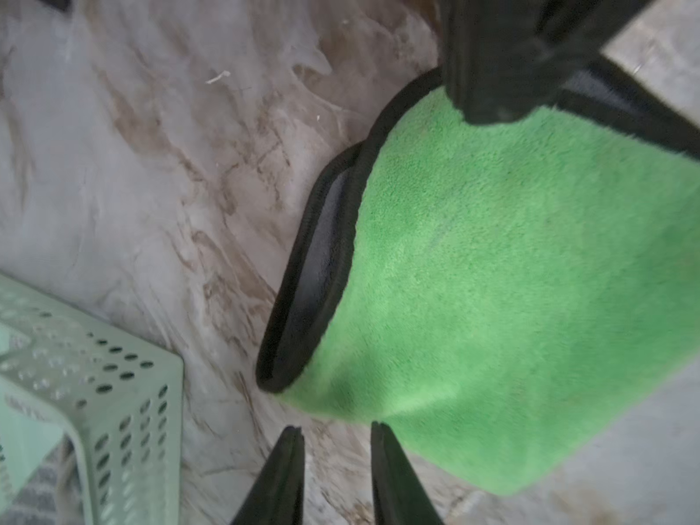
How much distance separates the camera from pixel (x=91, y=204)? I need it in mm. Just the number. 210
Please determine how far apart pixel (x=91, y=204) and pixel (x=606, y=232) are. I need it in mm. Just the number. 300
In this image, is pixel (x=327, y=220) over 80 mm away from the camera? Reply YES or NO. YES
Pixel (x=664, y=103) — depth? I need it in mm. Just the number. 115
What's the straight distance from pixel (x=327, y=220) over to pixel (x=427, y=160)? I need it in mm. Just the number. 57
